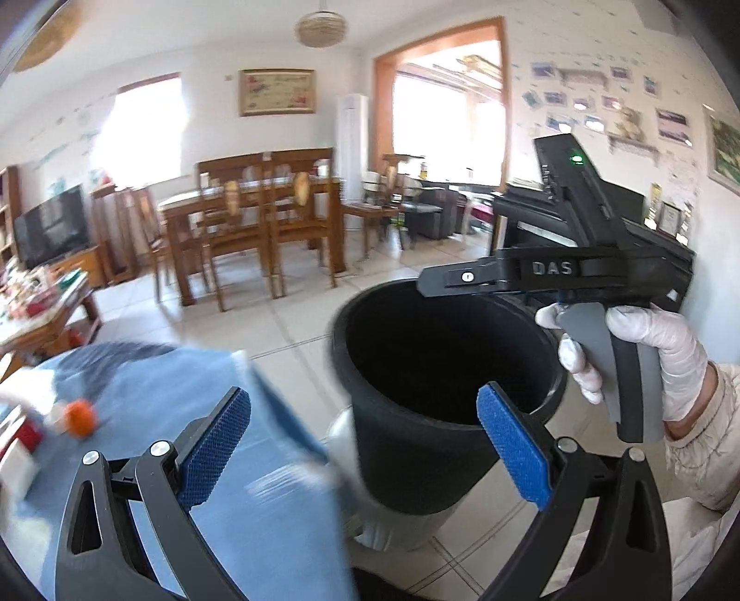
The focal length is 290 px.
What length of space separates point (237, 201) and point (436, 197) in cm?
242.9

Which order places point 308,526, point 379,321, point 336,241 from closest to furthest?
point 308,526
point 379,321
point 336,241

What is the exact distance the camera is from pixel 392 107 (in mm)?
3434

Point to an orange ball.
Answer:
(80, 416)

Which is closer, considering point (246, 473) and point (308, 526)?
point (308, 526)

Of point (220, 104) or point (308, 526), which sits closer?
point (308, 526)

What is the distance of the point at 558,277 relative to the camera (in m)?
0.132

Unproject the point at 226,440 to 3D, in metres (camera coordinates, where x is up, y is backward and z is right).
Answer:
(-0.047, -0.088, -0.050)

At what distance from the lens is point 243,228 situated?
77.56 inches

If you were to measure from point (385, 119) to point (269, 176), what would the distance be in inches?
111.05

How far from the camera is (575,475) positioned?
0.162 ft

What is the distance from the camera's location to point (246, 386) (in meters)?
0.260

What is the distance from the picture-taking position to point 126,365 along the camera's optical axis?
0.259 m

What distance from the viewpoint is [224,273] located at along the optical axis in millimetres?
2555

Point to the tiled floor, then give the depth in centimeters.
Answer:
(287, 323), 182.5 centimeters

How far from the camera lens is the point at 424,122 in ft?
12.664

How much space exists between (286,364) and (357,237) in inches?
95.47

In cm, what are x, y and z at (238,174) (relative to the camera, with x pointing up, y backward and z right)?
(87.1, -155.5, -79.8)

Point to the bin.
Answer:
[443, 393]

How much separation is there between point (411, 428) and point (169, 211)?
2.156 m

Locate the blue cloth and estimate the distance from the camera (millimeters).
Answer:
(153,378), 248 millimeters
